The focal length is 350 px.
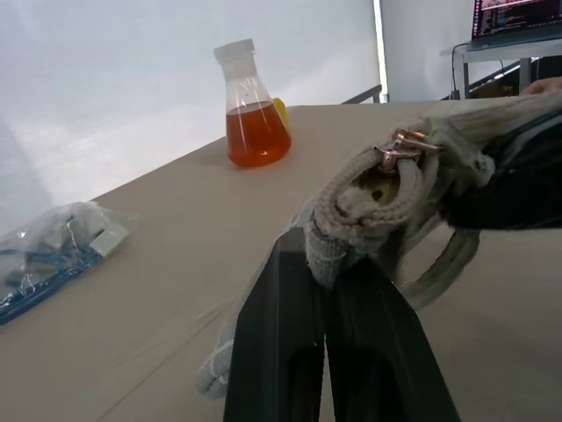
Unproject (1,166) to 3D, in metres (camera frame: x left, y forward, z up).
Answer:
(0.464, 0.566, 0.075)

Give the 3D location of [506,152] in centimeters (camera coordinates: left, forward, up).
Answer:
(-5.6, 8.4, 1.5)

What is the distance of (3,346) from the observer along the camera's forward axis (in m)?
0.268

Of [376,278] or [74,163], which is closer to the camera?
[376,278]

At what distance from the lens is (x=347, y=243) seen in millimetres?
65

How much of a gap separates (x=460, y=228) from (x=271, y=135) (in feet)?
1.393

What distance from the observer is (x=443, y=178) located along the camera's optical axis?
3.42 inches

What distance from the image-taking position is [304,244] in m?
0.076

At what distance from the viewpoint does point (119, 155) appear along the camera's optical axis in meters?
0.696

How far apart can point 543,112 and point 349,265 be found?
0.204 feet

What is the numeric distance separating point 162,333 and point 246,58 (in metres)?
0.373

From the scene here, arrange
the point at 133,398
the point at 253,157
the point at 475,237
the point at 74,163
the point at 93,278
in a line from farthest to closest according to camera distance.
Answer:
the point at 74,163, the point at 253,157, the point at 93,278, the point at 133,398, the point at 475,237

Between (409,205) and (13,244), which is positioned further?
(13,244)

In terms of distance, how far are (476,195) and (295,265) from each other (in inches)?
2.09

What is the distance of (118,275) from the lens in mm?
324

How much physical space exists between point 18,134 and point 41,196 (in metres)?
0.109

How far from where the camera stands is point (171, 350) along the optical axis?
223mm

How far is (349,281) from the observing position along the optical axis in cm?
6.7

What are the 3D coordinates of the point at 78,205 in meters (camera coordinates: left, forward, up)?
(0.235, 0.399, 0.008)

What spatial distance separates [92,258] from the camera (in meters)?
0.340

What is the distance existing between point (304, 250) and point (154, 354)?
0.192m

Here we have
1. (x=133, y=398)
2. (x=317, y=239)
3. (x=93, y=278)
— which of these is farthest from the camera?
(x=93, y=278)

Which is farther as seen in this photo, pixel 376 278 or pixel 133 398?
pixel 133 398
